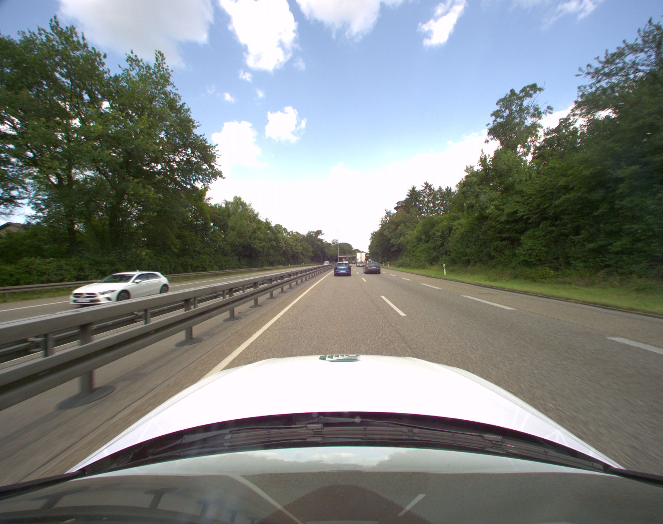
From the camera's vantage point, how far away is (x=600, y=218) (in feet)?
36.3

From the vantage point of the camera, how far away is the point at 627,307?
24.3ft

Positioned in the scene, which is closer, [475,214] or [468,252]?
[475,214]

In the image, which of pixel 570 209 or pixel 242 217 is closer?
pixel 570 209

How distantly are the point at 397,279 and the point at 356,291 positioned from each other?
27.4 ft

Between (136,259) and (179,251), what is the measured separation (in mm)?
7049

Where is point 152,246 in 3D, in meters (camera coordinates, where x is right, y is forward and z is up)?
(-23.19, 31.39, 1.76)

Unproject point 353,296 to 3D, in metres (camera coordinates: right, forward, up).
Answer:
(0.76, 10.75, -1.54)

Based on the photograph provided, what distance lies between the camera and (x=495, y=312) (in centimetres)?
742

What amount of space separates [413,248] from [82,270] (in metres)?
42.6

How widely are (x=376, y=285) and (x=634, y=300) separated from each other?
10.2 metres

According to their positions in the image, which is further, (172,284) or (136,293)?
(172,284)

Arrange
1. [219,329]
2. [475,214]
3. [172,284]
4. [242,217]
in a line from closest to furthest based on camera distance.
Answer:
[219,329]
[172,284]
[475,214]
[242,217]

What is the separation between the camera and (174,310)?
7.46m

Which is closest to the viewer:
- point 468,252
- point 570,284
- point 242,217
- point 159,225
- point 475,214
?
point 570,284

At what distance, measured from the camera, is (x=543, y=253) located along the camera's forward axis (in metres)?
14.2

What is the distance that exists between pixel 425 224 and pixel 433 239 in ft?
11.3

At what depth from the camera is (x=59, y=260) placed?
17.5 m

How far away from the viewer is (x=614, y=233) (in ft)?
35.5

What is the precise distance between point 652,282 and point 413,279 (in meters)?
12.9

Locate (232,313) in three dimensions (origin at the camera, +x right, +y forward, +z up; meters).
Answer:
(-3.29, 7.85, -1.66)

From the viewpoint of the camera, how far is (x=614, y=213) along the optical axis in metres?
10.5

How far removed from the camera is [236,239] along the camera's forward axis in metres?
42.0
